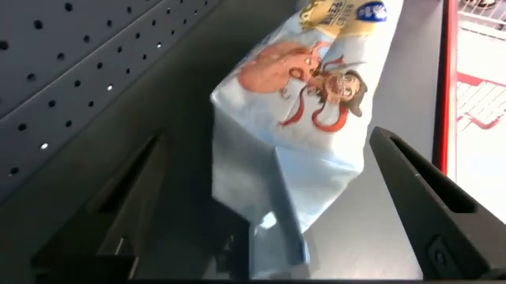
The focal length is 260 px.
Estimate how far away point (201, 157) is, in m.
0.222
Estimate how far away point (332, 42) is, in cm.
13.8
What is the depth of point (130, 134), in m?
0.233
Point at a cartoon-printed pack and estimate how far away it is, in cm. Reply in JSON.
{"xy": [292, 98], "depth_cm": 11.5}
